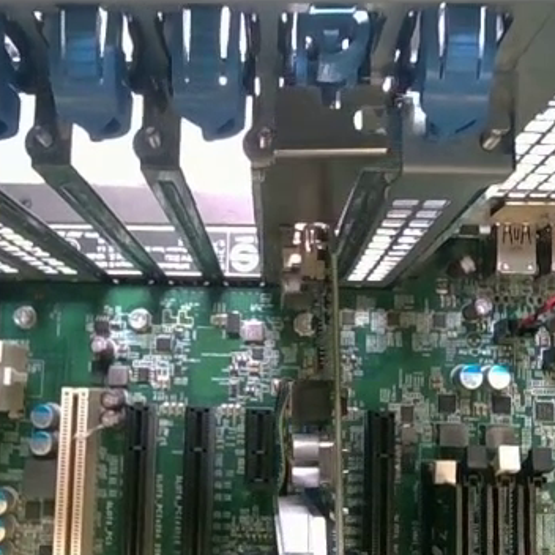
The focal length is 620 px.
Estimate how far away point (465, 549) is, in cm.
20.4
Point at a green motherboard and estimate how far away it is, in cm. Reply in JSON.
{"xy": [224, 349], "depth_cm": 21.9}
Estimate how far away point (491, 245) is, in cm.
20.6
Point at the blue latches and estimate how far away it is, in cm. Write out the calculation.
Pixel: (208, 63)
Opposite edges: (173, 76), (243, 68)
Span in pixels = √((243 − 173)² + (76 − 68)²) = 70 px
True span ≈ 1.2 cm
Distance from the camera = focal length × true span ÷ span in pixels = 620 × 1.2 ÷ 70 = 10.6 cm
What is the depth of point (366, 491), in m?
0.210
